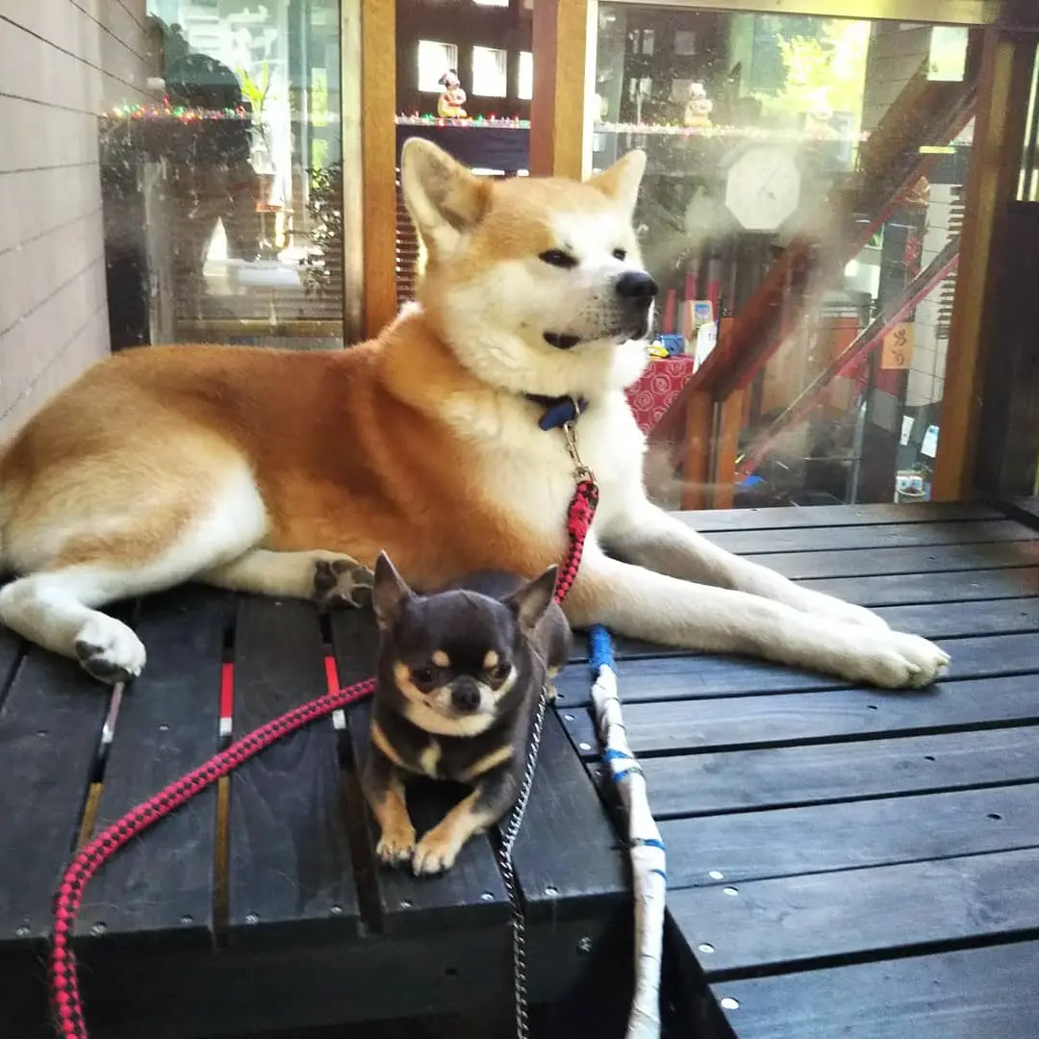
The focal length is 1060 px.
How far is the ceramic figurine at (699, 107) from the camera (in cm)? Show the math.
Opposite edges: (699, 81), (697, 127)
Actual size: about 13.5 cm
Size in the image = sqrt((699 - 697)^2 + (127 - 81)^2) = 46 px
Distance from the camera = focal length * actual size / size in the image = 1060 * 13.5 / 46 = 311.1 cm
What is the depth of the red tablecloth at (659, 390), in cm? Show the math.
Opposite edges: (690, 356), (638, 425)
Actual size: about 30.6 cm
Size in the image = sqrt((690 - 638)^2 + (425 - 356)^2) = 86 px
Distance from the camera = focal length * actual size / size in the image = 1060 * 30.6 / 86 = 377.2 cm
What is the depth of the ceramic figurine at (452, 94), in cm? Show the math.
Opposite edges: (452, 68), (452, 120)
Actual size: about 16.9 cm
Size in the image = 120 - 68 = 52 px
Distance from the camera = focal length * actual size / size in the image = 1060 * 16.9 / 52 = 344.5 cm
